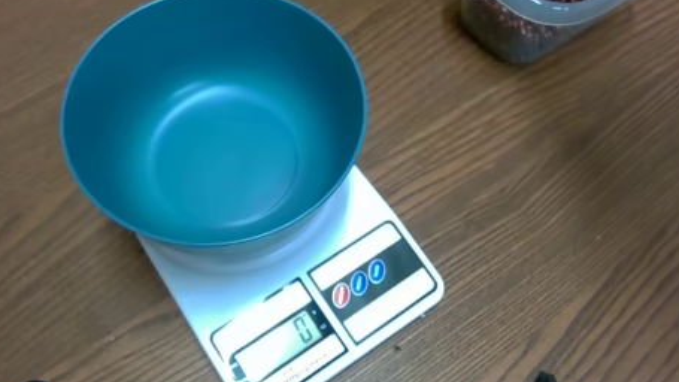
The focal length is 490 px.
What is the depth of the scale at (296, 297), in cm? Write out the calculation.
True span ≈ 15.1 cm
Edges: (195, 335), (391, 212)
Span in the image = √((391 - 195)² + (335 - 212)²) = 231 px
Depth = focal length · true span / span in the image = 490 · 15.1 / 231 = 32.0 cm
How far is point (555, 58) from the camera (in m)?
0.404
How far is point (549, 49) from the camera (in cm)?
37.9
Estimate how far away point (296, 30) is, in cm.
29.8
